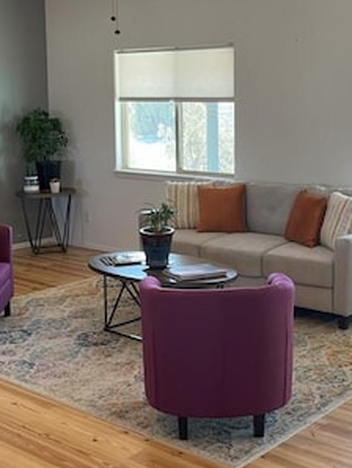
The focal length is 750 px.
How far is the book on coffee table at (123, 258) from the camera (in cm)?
519.1
